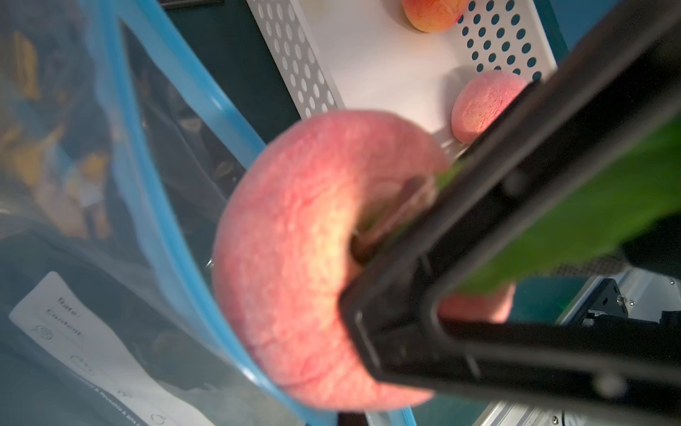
How far away from the viewer does the point at (56, 353) sit? Answer: Around 13.4 centimetres.
I'd like the distance from the camera to the point at (372, 69). Answer: The point at (372, 69) sits about 25.3 centimetres away.
Is the point at (358, 62) nearer the camera than the point at (460, 68), or is it the reverse? Answer: The point at (358, 62), it seems.
